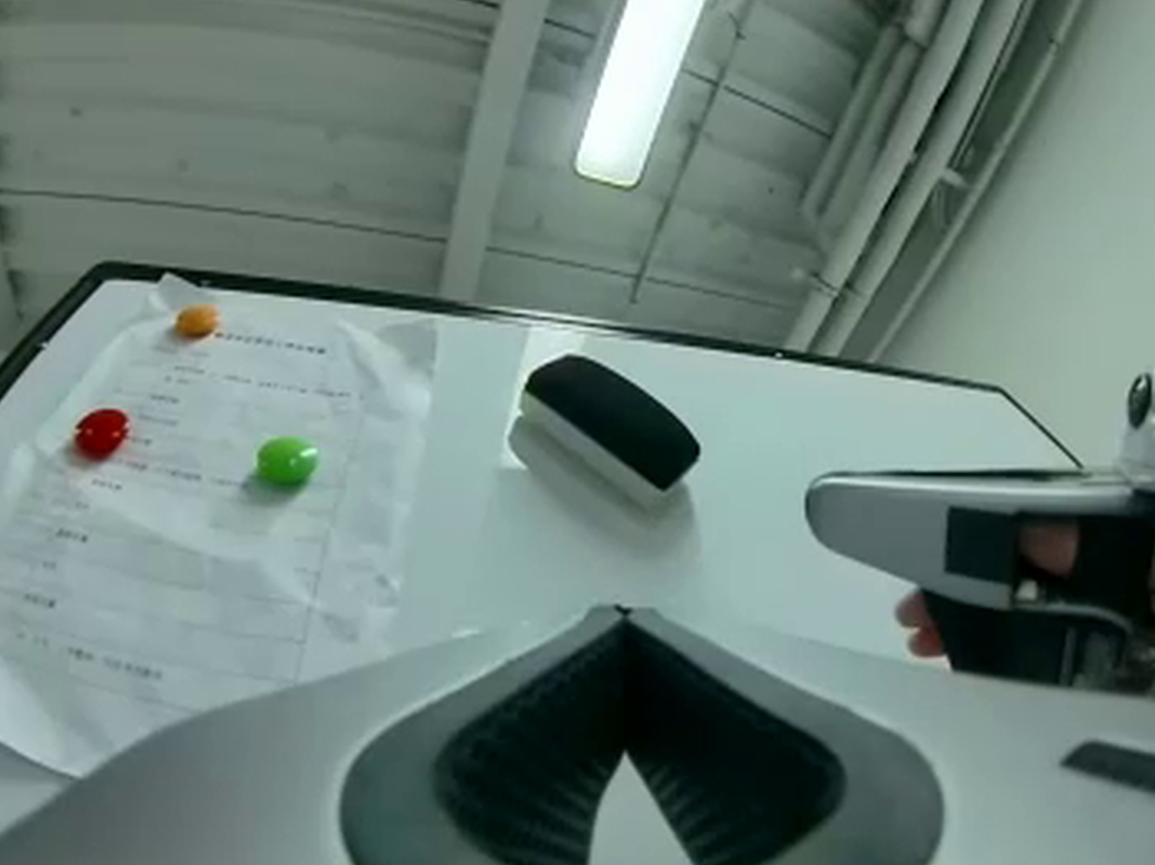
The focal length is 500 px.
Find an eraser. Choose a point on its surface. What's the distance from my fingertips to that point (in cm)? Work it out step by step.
Where the fingertips would meet: pixel (657, 605), depth ~ 11.0 cm
Eraser: pixel (598, 414), depth ~ 29.2 cm
Forward = object depth - fingertip depth = 29.2 - 11.0 = 18.2 cm
Right of the fingertips ~ -2.2 cm
Down from the fingertips ~ -3.1 cm
Total distance = sqrt(forward**2 + right**2 + down**2) = sqrt(18.2**2 + (-2.2)**2 + (-3.1)**2) = 18.6 cm
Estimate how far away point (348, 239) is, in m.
1.392
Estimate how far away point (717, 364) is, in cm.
46.5
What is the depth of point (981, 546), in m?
0.108
